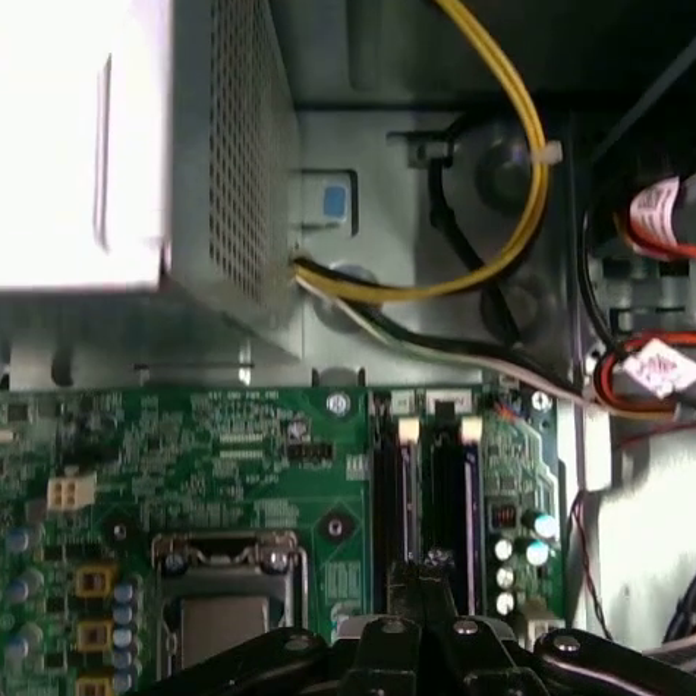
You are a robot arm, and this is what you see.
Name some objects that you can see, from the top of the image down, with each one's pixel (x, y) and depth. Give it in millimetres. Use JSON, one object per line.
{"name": "yellow cable", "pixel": [465, 21], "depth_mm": 141}
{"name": "black RAM slot", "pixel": [387, 493], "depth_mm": 202}
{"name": "black RAM slot", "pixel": [409, 500], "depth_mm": 200}
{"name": "black RAM slot", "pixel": [444, 506], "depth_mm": 198}
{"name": "black RAM slot", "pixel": [475, 572], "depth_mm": 192}
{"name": "silver CPU socket", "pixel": [220, 591], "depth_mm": 197}

